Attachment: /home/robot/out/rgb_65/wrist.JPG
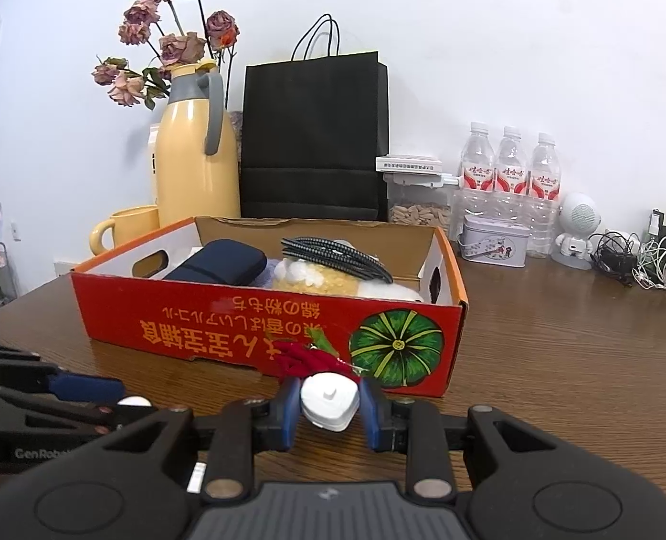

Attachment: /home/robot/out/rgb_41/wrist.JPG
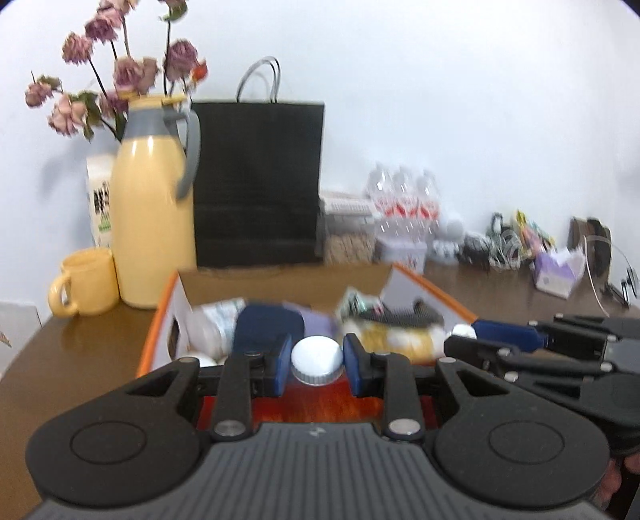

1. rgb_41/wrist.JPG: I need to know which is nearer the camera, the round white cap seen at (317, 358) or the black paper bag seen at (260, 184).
the round white cap
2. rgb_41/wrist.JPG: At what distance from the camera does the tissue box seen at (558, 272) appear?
about 21.5 inches
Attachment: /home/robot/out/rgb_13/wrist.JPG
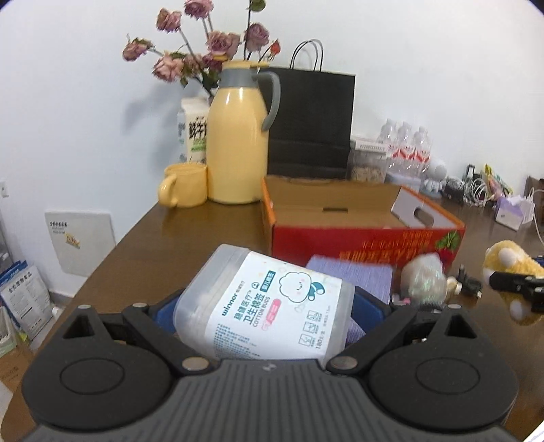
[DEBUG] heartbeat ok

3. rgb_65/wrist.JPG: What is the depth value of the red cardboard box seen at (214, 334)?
about 9.5 inches
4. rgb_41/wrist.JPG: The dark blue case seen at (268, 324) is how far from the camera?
about 11.4 inches
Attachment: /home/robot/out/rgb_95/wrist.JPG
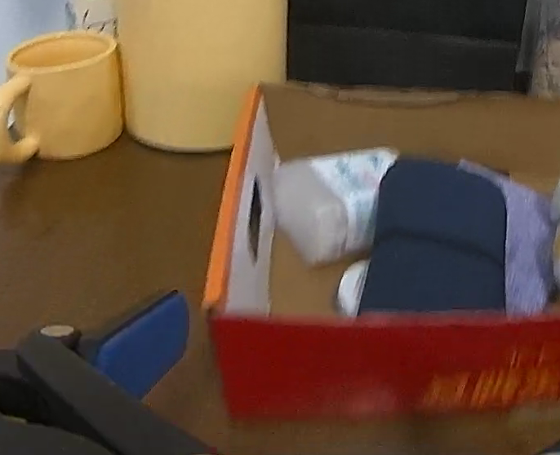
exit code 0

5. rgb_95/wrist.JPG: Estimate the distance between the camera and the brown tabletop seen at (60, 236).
about 15.1 inches
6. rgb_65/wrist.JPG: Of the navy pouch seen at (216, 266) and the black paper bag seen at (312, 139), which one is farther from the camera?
the black paper bag
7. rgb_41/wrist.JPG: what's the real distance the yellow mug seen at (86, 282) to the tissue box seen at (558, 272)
about 36.9 inches
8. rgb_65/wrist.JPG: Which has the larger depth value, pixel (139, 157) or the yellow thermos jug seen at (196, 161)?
pixel (139, 157)
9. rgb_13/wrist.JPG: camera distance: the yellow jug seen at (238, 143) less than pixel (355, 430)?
nope
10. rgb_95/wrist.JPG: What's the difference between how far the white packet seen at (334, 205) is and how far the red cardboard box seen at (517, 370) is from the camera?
about 3.8 inches
